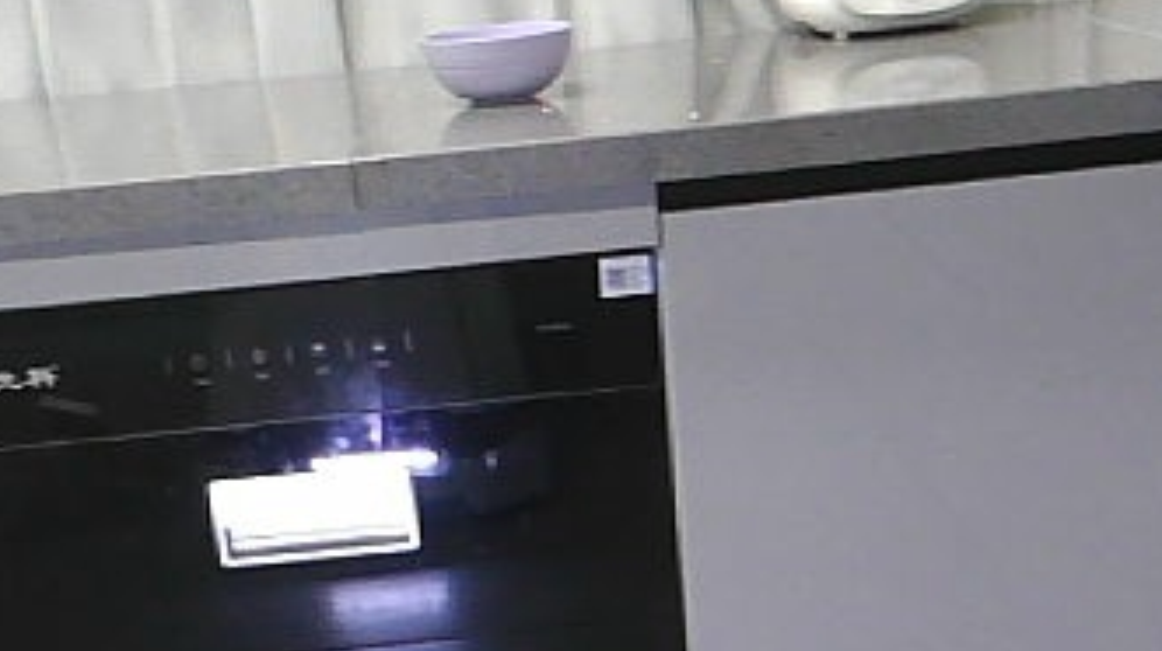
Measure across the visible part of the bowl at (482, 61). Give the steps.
True span ~ 11.6 cm
Opposite edges: (428, 61), (565, 61)
Span in the image = 565 - 428 = 137 px
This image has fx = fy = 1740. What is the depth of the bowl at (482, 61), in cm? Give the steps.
Distance = focal length * true span / span in the image = 1740 * 11.6 / 137 = 147.3 cm
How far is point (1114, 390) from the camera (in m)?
1.39
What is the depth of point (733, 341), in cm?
136.9
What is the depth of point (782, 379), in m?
1.38
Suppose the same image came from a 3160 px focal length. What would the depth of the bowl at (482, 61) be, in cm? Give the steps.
Distance = focal length * true span / span in the image = 3160 * 11.6 / 137 = 267.6 cm
